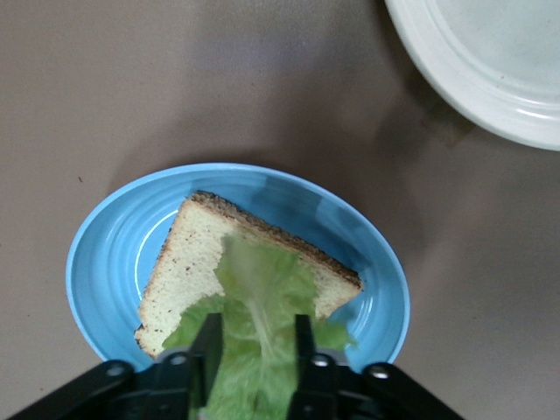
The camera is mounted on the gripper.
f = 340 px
Question: The plate @ column 117, row 242 — how much sideways and how much up or down to line up? In meters, please.
Answer: left 0.084 meters, up 0.037 meters

Question: how far forward must the claw go to be level with the plate @ column 117, row 242
In meters, please.
Answer: about 0.038 meters

